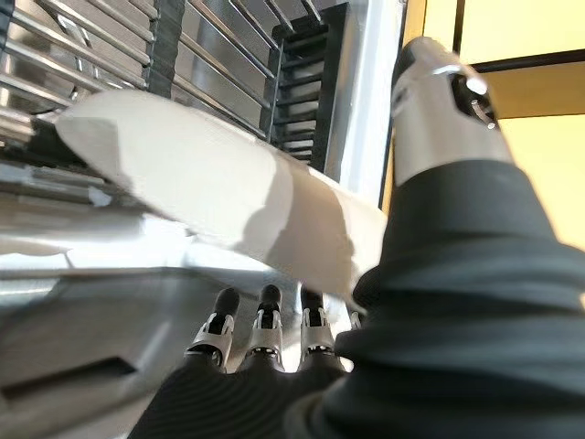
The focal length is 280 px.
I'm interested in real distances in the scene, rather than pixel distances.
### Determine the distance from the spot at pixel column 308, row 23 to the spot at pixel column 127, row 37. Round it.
Just about 16 cm.

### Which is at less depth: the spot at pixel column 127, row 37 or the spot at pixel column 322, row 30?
That would be the spot at pixel column 127, row 37.

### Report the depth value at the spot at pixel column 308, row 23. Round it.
The camera is 26 cm from the spot at pixel column 308, row 23.

